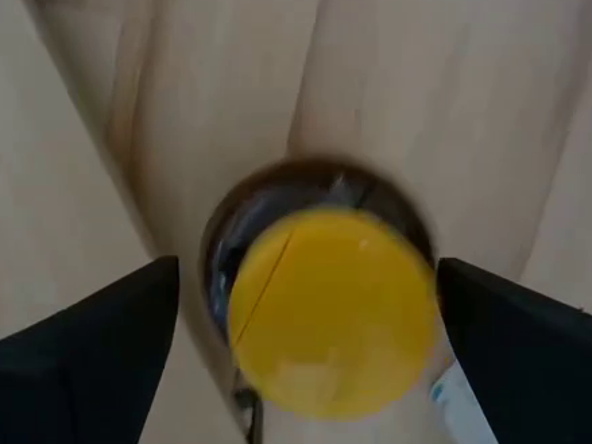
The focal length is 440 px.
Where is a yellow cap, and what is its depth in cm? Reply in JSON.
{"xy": [333, 309], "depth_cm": 9.6}
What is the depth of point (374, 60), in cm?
21.8
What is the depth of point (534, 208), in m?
0.231
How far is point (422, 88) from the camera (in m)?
0.221
